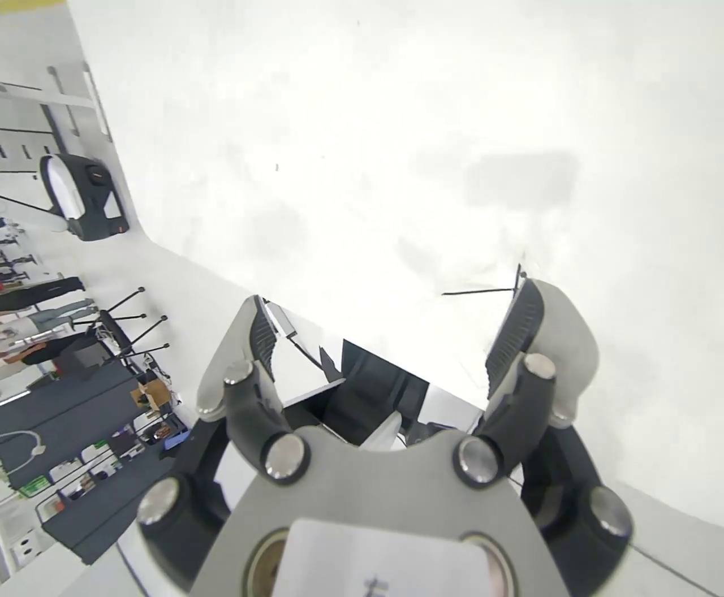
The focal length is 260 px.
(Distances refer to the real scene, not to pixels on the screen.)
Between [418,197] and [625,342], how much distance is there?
0.199 metres

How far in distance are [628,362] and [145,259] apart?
343.0 centimetres

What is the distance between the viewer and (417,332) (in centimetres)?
28.6

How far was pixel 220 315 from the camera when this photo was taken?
2112 mm

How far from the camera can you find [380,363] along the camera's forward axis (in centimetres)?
77.6

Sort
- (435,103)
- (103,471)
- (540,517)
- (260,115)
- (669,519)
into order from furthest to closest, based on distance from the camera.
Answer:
(103,471)
(669,519)
(260,115)
(435,103)
(540,517)

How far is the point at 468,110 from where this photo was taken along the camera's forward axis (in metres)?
0.190

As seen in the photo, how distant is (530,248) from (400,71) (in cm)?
17.7

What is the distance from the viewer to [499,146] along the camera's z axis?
0.188 m

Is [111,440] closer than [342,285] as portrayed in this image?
No

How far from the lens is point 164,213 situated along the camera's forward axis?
0.499 metres

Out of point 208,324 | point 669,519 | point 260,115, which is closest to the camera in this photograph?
point 260,115

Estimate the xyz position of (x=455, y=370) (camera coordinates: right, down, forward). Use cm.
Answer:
(7.9, 10.0, 27.7)

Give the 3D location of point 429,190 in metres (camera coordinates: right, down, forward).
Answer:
(0.041, -0.080, 0.225)

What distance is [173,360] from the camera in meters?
3.243

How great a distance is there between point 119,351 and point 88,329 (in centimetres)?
38.8

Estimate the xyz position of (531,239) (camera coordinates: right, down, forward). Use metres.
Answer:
(0.116, -0.031, 0.197)

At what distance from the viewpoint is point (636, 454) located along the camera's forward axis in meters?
0.212

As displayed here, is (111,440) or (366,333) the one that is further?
(111,440)

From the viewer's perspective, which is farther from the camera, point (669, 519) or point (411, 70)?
point (669, 519)

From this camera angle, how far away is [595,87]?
15.2cm

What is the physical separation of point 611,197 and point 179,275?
286.4 cm

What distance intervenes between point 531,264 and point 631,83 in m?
0.119
